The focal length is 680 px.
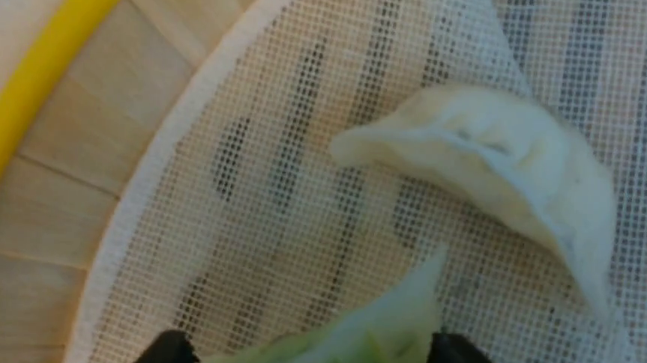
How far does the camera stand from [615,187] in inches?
4.96

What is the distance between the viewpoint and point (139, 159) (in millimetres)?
145

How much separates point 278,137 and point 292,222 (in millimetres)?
19

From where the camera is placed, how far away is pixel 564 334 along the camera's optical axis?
0.401 ft

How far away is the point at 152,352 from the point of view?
10.3 cm

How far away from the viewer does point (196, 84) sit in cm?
14.6

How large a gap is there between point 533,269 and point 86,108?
89mm

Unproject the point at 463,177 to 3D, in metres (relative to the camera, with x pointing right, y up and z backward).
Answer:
(0.024, 0.001, -0.119)

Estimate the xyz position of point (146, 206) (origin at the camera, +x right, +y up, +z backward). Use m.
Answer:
(-0.038, -0.005, -0.145)

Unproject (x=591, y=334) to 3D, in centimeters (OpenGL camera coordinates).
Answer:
(4.7, -2.7, -12.1)

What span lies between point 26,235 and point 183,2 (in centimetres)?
5.4

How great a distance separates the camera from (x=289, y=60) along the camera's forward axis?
146 millimetres

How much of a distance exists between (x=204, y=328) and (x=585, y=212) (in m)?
0.076

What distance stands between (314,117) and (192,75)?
0.028 meters

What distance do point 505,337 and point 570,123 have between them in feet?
0.131

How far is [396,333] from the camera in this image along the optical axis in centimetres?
12.3

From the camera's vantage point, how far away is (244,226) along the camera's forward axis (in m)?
0.141

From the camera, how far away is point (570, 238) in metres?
0.114
